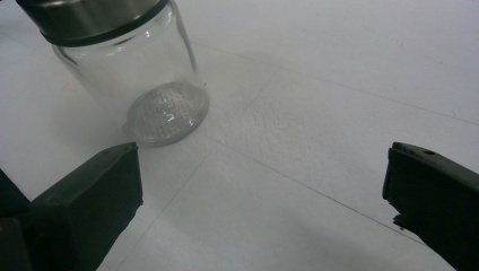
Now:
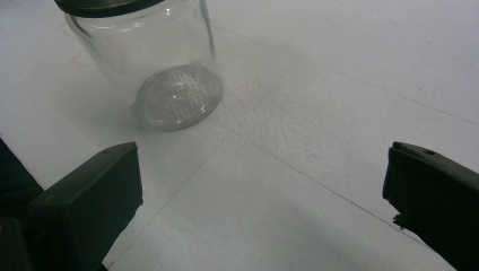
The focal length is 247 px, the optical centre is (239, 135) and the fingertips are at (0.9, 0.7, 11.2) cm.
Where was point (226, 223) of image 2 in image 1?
[216, 230]
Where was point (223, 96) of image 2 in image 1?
[209, 109]
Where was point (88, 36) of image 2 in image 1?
[75, 64]
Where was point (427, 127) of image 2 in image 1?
[404, 123]
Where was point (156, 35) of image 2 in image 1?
[139, 57]
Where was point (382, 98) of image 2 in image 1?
[360, 99]
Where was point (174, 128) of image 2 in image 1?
[164, 143]
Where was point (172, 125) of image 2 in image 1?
[161, 141]
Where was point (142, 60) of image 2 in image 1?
[129, 82]
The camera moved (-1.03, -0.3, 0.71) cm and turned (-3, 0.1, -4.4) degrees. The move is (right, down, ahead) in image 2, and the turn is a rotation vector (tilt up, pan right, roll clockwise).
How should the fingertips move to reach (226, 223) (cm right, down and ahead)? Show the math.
Same point in image 1: (216, 230)
Lens distortion: small
Without the rotation = (216, 230) rotated by (3, -0.1, 4.4) degrees = (209, 213)
Parallax in x = 209 - 226 = -17 px
Pixels from centre = 209 - 239 = -30 px
Depth = (focal length · move right - pixels from centre · move ahead) / parallax = (247 · (-1.03) - (-30) · 0.71) / (-17) = (-254.41 - (-21.3)) / (-17) = -233.11 / (-17) = 13.7 cm
Right of the camera = (x - centre x) · depth / focal length = (226 - 239) · 13.7 / 247 = -0.7 cm
Down from the camera = (y - centre y) · depth / focal length = (223 - 135) · 13.7 / 247 = 4.9 cm
Offset = (right, down, depth) - fingertips = (-0.7, 4.9, 13.7) - (0.9, 0.7, 11.2) = (-1.6, 4.2, 2.5) cm
If I closed now, would that point be between the fingertips? no
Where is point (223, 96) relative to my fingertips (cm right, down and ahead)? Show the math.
Same point in image 1: (209, 109)
Lens distortion: small
Without the rotation = (209, 109) rotated by (3, -0.1, 4.4) degrees = (211, 94)
Parallax in x = 211 - 223 = -12 px
Pixels from centre = 211 - 239 = -28 px
Depth = (focal length · move right - pixels from centre · move ahead) / parallax = (247 · (-1.03) - (-28) · 0.71) / (-12) = (-254.41 - (-19.88)) / (-12) = -234.53 / (-12) = 19.5 cm
Right of the camera = (x - centre x) · depth / focal length = (223 - 239) · 19.5 / 247 = -1.3 cm
Down from the camera = (y - centre y) · depth / focal length = (96 - 135) · 19.5 / 247 = -3.1 cm
Offset = (right, down, depth) - fingertips = (-1.3, -3.1, 19.5) - (0.9, 0.7, 11.2) = (-2.2, -3.8, 8.3) cm
If I closed now, would that point be between the fingertips? no
